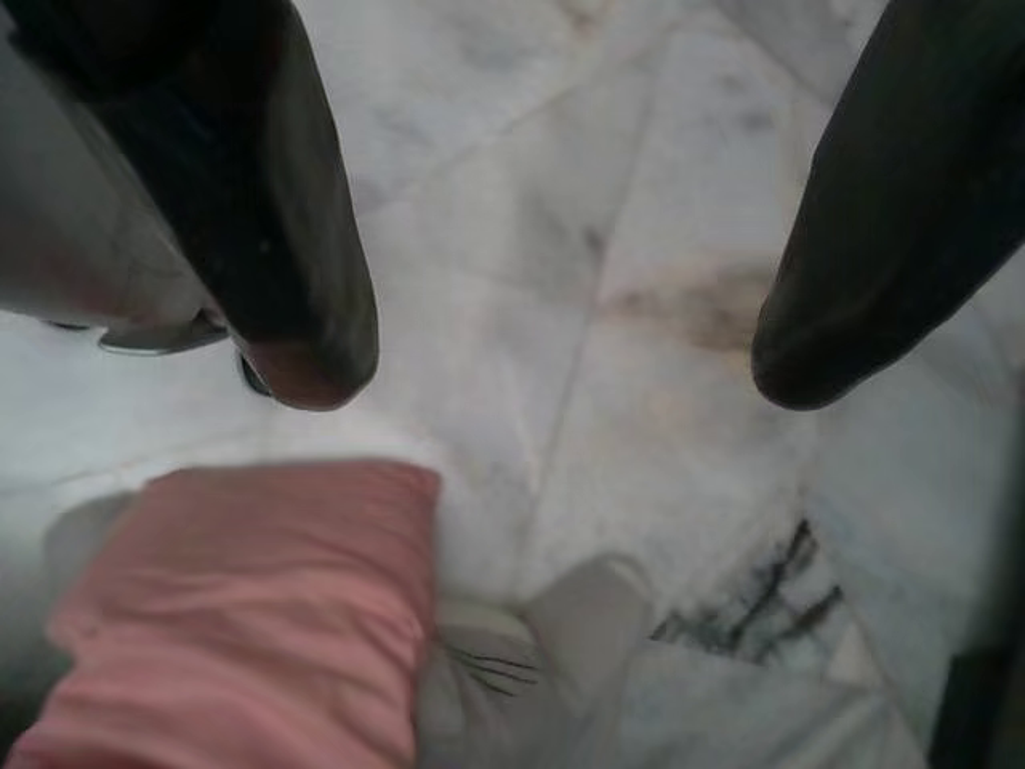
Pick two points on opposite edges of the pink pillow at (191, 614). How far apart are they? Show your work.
Physical size ≈ 26.0 cm
Edges: (55, 614), (433, 614)
Apparent size = 433 - 55 = 378 px
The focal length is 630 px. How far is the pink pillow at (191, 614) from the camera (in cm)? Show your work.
Depth = focal length × physical size / apparent size = 630 × 26.0 / 378 = 43.3 cm
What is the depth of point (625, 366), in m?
0.64
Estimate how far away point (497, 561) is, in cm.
62.0
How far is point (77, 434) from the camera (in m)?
0.58
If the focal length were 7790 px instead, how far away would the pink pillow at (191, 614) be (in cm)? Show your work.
Depth = focal length × physical size / apparent size = 7790 × 26.0 / 378 = 535.8 cm
